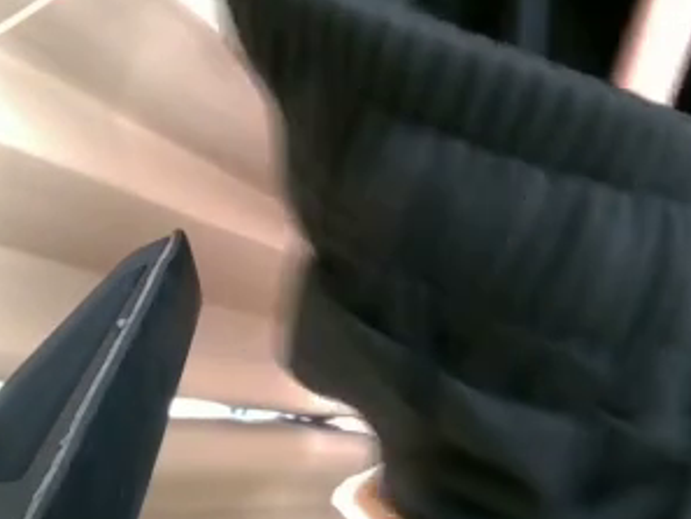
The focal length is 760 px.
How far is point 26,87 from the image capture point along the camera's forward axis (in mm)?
696

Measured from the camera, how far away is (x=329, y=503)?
4.160 feet

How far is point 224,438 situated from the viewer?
99.1 cm

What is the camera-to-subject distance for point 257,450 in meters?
1.056

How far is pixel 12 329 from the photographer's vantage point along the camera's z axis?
28.15 inches

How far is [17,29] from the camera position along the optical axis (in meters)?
0.694

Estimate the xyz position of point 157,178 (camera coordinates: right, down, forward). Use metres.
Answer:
(-0.190, -0.083, 0.809)

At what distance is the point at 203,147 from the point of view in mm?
930

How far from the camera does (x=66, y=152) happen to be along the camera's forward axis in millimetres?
702

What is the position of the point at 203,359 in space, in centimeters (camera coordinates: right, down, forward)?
(-16.2, 11.6, 90.3)

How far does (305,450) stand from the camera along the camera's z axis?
1158 millimetres

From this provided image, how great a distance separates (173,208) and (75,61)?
165 millimetres

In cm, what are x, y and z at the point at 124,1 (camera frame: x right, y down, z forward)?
(-20.7, -24.6, 75.6)
